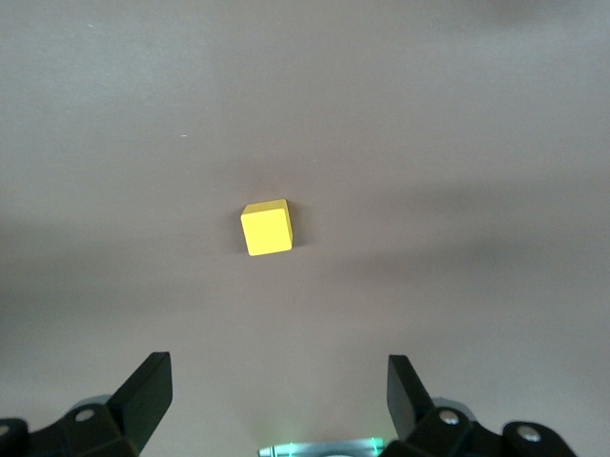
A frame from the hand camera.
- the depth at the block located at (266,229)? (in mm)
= 407
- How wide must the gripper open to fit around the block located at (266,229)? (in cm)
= 5.4
